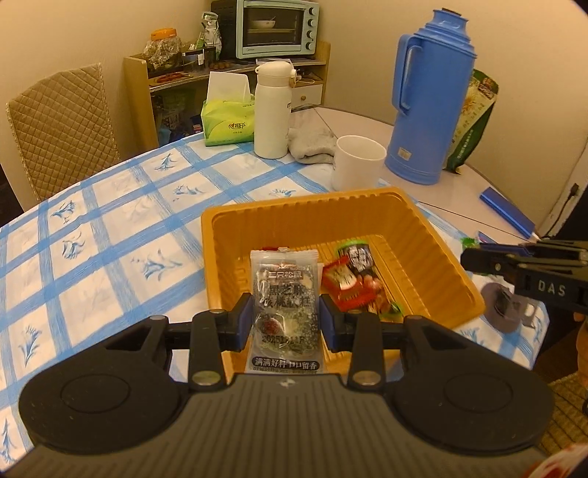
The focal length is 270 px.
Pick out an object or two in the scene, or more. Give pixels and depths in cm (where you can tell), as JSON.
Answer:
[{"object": "green tissue pack", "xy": [228, 123], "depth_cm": 52.8}, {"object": "dark packet", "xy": [358, 257], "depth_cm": 33.6}, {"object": "orange tray", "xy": [423, 235], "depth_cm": 32.1}, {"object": "clear grey snack packet", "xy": [285, 268]}, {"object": "quilted chair", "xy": [63, 129], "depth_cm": 74.1}, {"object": "red packet", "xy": [340, 278], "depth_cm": 29.5}]

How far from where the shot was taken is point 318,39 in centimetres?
114.5

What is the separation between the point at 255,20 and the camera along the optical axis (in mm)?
932

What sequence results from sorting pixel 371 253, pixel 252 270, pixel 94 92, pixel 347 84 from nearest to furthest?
pixel 252 270
pixel 371 253
pixel 94 92
pixel 347 84

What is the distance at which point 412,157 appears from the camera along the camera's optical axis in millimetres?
487

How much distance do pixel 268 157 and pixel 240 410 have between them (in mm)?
512

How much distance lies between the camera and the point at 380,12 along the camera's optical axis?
2.744 ft

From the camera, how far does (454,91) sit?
1.250ft

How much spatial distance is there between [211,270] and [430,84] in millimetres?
465

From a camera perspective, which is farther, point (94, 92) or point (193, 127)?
point (193, 127)

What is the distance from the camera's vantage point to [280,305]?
147mm

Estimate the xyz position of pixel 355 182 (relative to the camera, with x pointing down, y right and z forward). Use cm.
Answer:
(-7.9, 10.7, 41.8)

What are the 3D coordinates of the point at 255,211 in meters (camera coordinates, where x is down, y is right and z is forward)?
(-0.026, -0.038, 0.322)

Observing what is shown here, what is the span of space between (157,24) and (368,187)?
122.6 centimetres

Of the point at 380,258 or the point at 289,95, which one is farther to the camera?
the point at 289,95

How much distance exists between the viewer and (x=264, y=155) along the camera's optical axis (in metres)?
0.53

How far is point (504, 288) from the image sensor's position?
31.3cm

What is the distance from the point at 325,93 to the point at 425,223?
123.5cm
